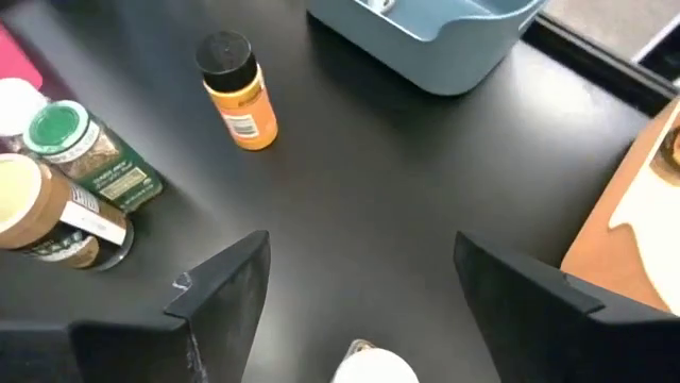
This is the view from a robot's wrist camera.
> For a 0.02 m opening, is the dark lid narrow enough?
No
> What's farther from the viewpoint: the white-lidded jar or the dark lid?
The dark lid
